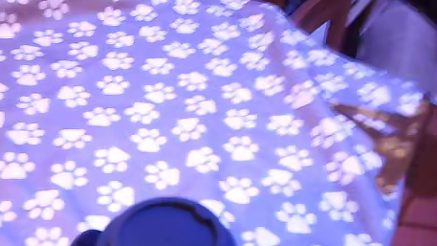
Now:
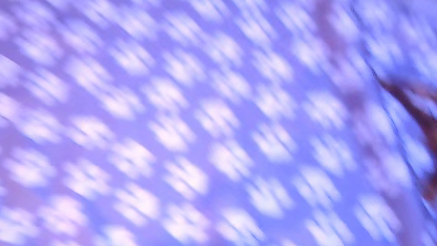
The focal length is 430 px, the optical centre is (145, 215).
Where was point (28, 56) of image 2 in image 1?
[13, 79]
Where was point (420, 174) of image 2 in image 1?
[373, 171]
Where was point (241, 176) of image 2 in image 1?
[211, 170]
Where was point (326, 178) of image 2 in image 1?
[289, 174]
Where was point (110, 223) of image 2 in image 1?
[88, 209]
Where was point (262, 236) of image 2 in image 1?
[233, 221]
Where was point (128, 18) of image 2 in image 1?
[107, 55]
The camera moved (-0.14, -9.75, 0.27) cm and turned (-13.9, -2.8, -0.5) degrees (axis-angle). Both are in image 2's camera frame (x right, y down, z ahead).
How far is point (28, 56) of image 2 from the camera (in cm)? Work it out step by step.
Match in image 1: (13, 79)
Lens distortion: small
Without the rotation = (13, 79) rotated by (13.9, 2.8, 0.5) degrees = (24, -46)
Shift in y = -46 - 56 = -102 px
Pixels from centre = -46 - 215 = -261 px
Depth = (focal length * move down - pixels from centre * move ahead) / shift = (430 * (-9.75) - (-261) * 0.27) / (-102) = (-4192.5 - (-70.47)) / (-102) = -4122.03 / (-102) = 40.4 cm
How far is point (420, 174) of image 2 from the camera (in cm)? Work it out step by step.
Match in image 1: (373, 171)
Lens distortion: small
Without the rotation = (373, 171) rotated by (13.9, 2.8, 0.5) degrees = (416, 60)
Shift in y = 60 - 174 = -114 px
Pixels from centre = 60 - 215 = -155 px
Depth = (focal length * move down - pixels from centre * move ahead) / shift = (430 * (-9.75) - (-155) * 0.27) / (-114) = (-4192.5 - (-41.85)) / (-114) = -4150.65 / (-114) = 36.4 cm
